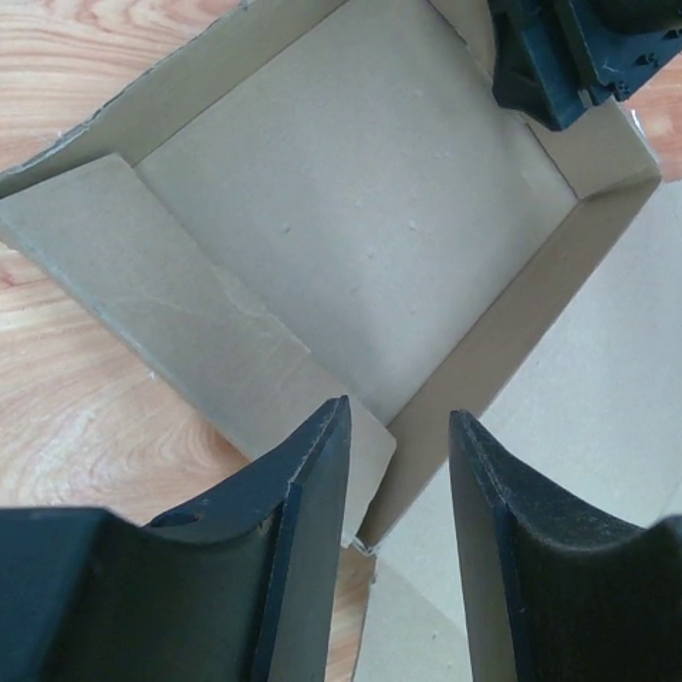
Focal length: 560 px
In the left-right direction, the box @ 350,199 is displaced from the claw by 2.9 cm left.
Counting only the direction the gripper points, the box @ 350,199 is ahead of the jaw tips by 16.8 cm.
